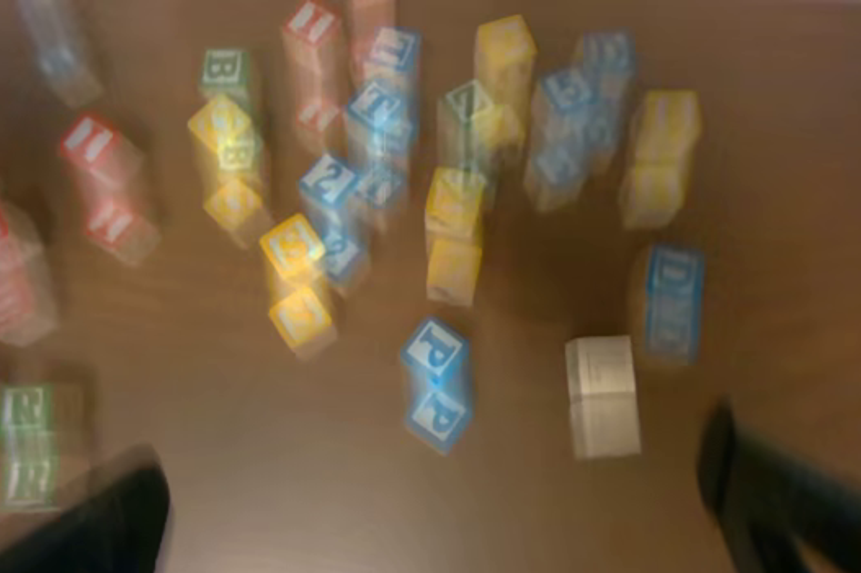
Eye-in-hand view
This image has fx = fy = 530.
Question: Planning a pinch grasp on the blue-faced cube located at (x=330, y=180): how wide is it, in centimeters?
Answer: 3.7 centimeters.

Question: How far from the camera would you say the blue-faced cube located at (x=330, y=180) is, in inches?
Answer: 14.3 inches.

